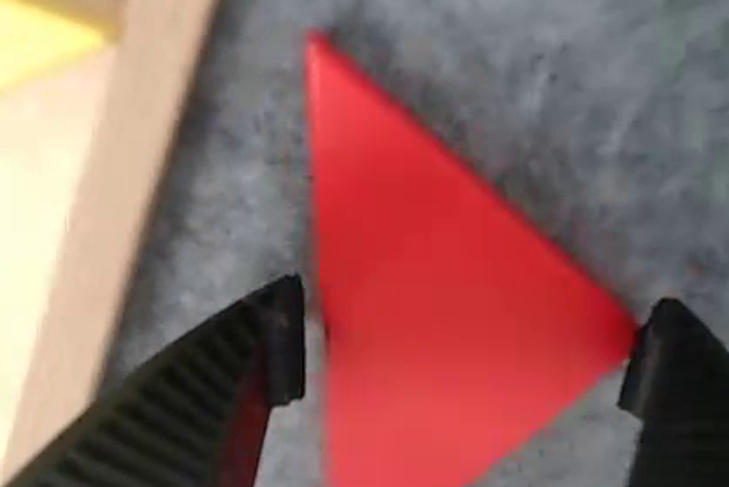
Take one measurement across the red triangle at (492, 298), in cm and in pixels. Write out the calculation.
Physical size ≈ 4.0 cm
Edges: (324, 307), (607, 292)
Size in the image = √((607 - 324)² + (307 - 292)²) = 283 px
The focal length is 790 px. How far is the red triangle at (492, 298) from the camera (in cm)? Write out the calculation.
Distance = focal length × physical size / size in the image = 790 × 4.0 / 283 = 11.2 cm
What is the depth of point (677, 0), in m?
0.105
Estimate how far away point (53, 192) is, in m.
0.114
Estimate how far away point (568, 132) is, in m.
0.113
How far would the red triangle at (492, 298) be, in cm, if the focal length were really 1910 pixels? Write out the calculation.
Distance = focal length × physical size / size in the image = 1910 × 4.0 / 283 = 27.0 cm
